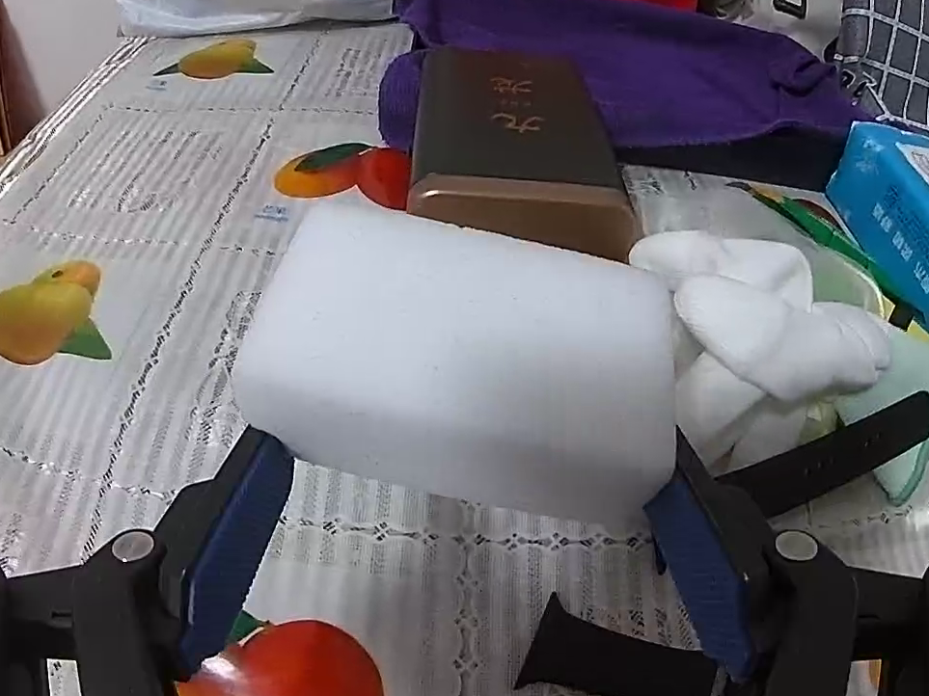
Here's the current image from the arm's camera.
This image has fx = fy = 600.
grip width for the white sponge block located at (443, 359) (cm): 5
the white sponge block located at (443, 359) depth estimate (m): 0.10
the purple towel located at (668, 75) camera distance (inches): 17
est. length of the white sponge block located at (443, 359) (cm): 7
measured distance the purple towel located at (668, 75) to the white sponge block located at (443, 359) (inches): 16
